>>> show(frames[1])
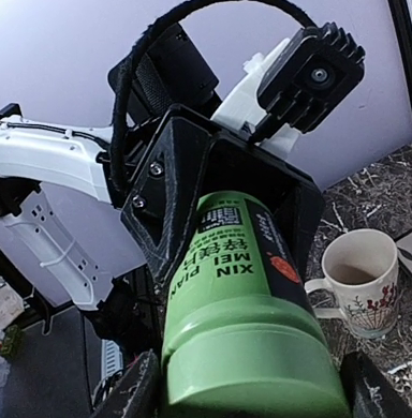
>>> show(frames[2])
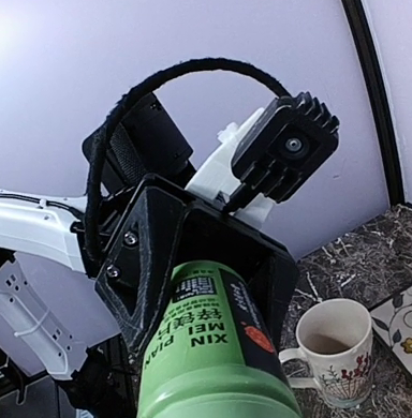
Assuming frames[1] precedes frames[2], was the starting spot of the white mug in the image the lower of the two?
no

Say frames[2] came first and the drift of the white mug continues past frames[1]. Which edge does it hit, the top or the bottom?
the top

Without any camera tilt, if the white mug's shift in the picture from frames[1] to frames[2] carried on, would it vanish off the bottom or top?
bottom

